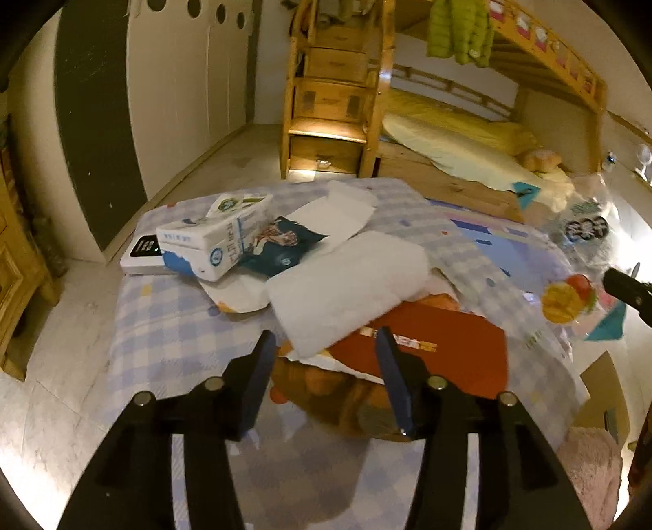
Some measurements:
Query: Can you tell how far pixel [132, 197] is from the camera in centimetres? Number only.
Result: 82.3
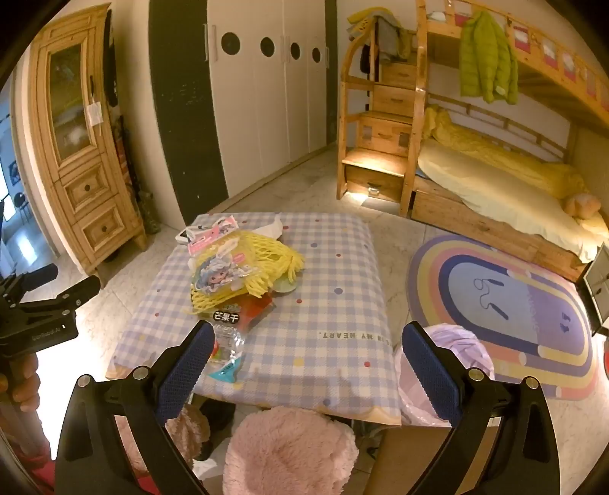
Query: Can you tell how far pixel [463, 256] is from the camera in centimetres? Number only.
Result: 107.6
